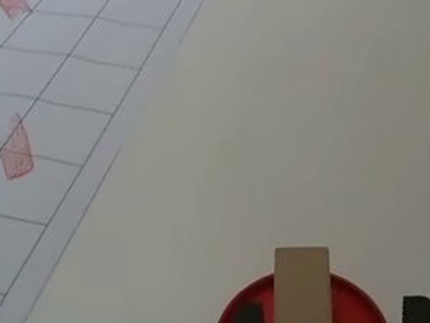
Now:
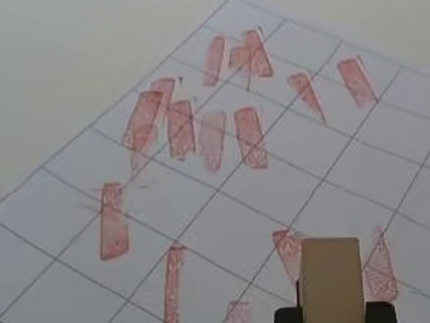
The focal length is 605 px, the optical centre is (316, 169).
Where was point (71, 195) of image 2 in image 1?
out of view
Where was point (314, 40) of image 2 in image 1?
out of view
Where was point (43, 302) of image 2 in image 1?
out of view
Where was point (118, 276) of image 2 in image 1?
out of view
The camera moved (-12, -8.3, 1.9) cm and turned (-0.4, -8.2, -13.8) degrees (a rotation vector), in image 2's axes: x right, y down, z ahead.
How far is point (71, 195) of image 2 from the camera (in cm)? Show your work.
Same point in image 1: out of view, so can't triangulate
Depth ~ 28.6 cm
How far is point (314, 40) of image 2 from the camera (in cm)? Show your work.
Same point in image 1: out of view, so can't triangulate
Depth ~ 35.9 cm
